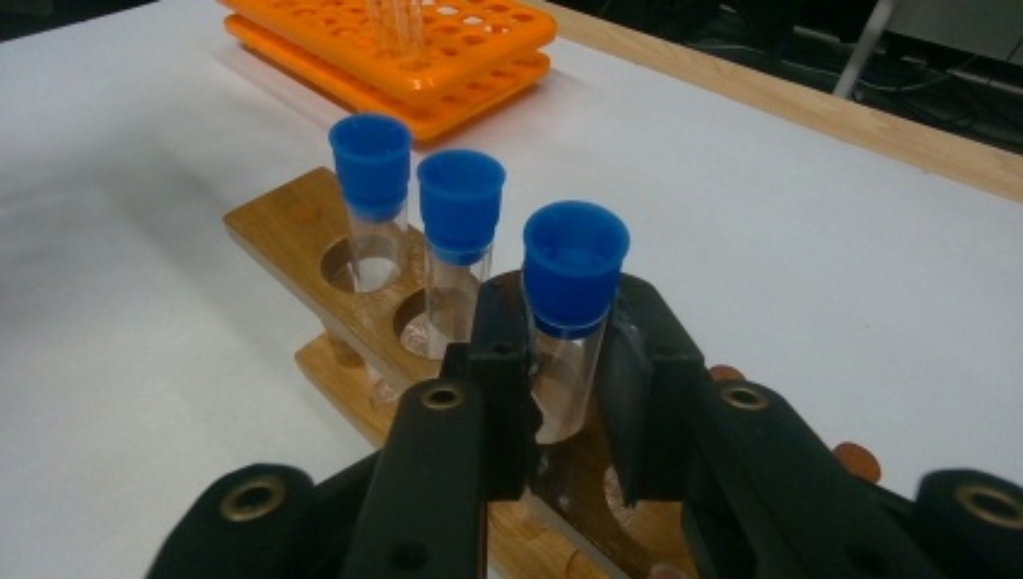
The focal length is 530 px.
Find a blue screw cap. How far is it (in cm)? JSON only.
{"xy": [459, 174], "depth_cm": 9.5}
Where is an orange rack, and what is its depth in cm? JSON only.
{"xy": [481, 61], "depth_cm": 30.1}
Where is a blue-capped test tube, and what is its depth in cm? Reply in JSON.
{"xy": [577, 235], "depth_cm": 7.1}
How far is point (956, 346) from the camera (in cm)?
22.4
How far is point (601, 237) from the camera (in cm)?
7.0
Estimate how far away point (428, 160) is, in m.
0.10
